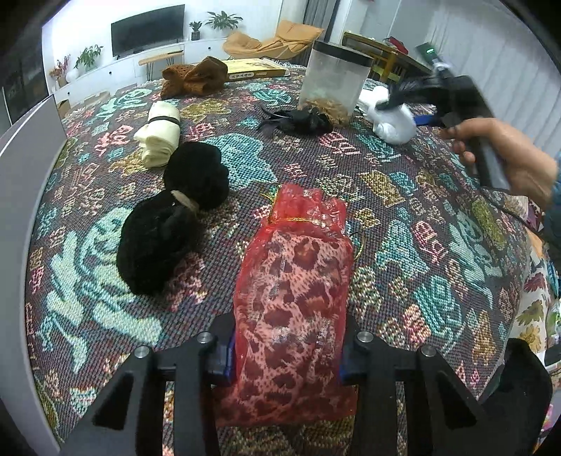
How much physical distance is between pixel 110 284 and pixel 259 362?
121 mm

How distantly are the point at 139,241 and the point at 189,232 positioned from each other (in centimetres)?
3.4

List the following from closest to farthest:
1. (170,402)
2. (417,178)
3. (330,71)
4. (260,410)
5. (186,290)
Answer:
(260,410) → (170,402) → (186,290) → (330,71) → (417,178)

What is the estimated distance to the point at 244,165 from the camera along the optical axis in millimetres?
190

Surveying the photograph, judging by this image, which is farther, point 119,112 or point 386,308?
point 119,112

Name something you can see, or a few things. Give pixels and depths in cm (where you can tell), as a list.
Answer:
- red mesh bag (292, 301)
- white plush (391, 112): 23.7 cm
- cream roll (160, 134): 15.3 cm
- black plush toy (168, 225): 11.4 cm

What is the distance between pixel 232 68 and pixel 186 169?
0.35m

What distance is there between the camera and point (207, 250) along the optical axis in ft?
0.46

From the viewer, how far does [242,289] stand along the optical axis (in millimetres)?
96

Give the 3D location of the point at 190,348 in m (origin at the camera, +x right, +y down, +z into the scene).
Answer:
(-0.036, 0.042, 0.071)

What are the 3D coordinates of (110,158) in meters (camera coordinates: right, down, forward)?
(-0.199, -0.095, 0.175)

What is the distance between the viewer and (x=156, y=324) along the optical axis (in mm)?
109

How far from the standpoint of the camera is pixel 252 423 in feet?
0.20

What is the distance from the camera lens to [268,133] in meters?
0.22

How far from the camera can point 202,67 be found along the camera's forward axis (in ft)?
0.74

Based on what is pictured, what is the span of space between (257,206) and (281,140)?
100 millimetres

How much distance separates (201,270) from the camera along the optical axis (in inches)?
5.25

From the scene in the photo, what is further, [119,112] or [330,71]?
[119,112]
